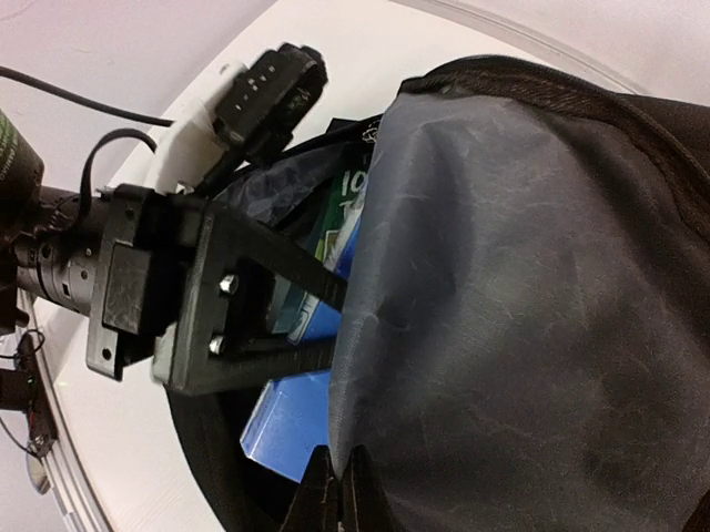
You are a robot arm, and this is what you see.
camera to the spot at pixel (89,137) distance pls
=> Approximately 17.7 in.
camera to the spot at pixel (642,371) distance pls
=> Approximately 6.4 in.
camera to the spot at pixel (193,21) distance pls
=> Approximately 17.6 in.
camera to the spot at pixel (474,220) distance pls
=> Approximately 7.8 in.
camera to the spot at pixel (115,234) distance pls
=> Approximately 4.3 in.
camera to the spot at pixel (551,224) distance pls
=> Approximately 7.6 in.
